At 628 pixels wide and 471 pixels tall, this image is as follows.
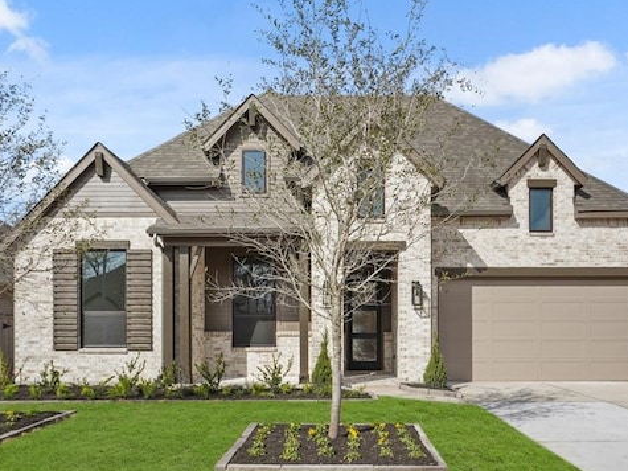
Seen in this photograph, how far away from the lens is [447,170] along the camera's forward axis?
58.6ft

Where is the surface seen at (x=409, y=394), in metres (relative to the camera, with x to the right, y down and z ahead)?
(2.09, 3.49, 13.55)

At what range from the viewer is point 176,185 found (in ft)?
55.9

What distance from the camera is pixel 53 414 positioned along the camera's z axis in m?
11.3

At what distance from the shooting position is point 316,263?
1050 cm

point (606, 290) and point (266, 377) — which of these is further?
point (606, 290)

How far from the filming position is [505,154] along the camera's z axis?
19.0m

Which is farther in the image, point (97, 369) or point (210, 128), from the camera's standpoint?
point (210, 128)

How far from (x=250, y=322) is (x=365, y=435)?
829cm

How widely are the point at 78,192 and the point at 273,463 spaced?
1084 centimetres

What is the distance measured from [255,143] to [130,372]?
21.3 feet

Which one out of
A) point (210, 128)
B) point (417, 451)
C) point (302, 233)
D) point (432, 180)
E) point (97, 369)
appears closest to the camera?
point (417, 451)

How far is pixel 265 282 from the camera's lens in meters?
17.0

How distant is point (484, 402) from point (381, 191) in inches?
217

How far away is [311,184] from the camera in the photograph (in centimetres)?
978

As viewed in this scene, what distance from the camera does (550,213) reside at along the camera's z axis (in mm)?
16670

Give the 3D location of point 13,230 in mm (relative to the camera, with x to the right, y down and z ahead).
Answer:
(-5342, -83, 11455)

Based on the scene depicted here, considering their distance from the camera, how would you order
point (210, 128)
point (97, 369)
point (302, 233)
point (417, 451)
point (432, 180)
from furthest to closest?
point (210, 128), point (97, 369), point (432, 180), point (302, 233), point (417, 451)

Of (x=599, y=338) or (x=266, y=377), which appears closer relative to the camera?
(x=266, y=377)

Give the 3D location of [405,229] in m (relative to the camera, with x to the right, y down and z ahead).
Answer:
(2.31, -0.15, 15.65)

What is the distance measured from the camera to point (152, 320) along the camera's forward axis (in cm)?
1566

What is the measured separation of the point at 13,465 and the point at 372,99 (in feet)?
22.0

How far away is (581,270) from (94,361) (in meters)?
12.8
